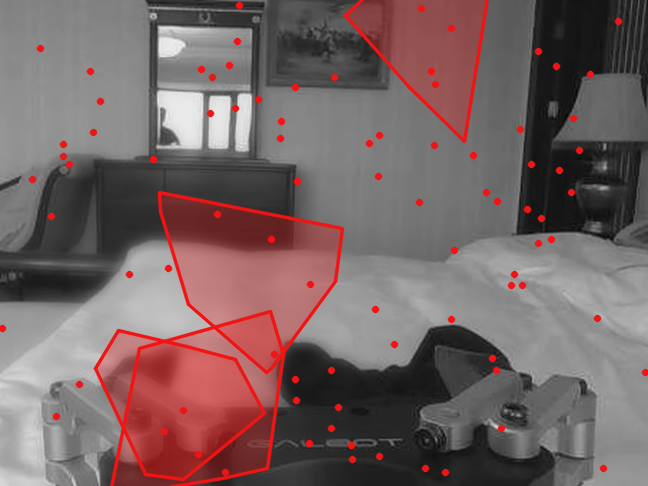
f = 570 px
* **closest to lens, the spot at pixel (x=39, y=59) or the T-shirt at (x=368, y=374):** T-shirt at (x=368, y=374)
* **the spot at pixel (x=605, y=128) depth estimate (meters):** 2.47
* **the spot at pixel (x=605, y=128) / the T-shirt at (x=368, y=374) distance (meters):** 2.18
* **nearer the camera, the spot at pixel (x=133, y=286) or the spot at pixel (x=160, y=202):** spot at pixel (x=133, y=286)
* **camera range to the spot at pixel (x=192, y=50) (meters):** 3.52
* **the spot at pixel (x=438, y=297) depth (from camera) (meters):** 1.21
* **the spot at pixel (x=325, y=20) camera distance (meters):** 3.62
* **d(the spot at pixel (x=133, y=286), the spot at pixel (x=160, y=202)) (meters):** 2.05
